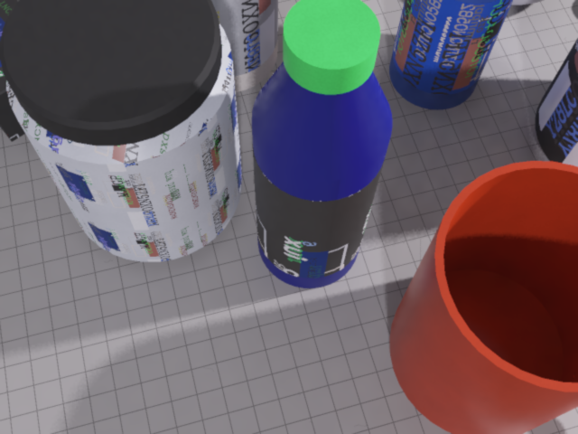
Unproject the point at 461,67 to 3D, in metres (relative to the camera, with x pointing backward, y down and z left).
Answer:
(-0.370, -0.077, -0.089)

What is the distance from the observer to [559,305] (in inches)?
13.31

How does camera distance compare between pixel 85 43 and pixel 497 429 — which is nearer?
pixel 85 43

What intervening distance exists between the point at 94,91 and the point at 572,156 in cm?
24.2

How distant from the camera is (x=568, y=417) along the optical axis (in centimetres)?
33.4

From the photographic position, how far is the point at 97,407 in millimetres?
332

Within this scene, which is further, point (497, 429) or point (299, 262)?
point (299, 262)

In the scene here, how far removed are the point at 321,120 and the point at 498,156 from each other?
0.19m

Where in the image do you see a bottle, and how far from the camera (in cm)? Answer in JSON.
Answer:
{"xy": [319, 143], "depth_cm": 24.4}

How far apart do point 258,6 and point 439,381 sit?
19.7 centimetres

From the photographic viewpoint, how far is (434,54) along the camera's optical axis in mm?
364

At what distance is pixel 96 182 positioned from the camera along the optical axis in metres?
0.28

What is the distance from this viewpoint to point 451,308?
0.793 ft

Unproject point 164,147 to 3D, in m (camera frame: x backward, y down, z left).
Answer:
(-0.269, -0.026, 0.047)

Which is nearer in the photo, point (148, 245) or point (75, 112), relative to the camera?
point (75, 112)

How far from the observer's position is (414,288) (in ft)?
0.94

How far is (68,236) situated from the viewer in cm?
36.8

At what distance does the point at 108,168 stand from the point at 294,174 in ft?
0.23
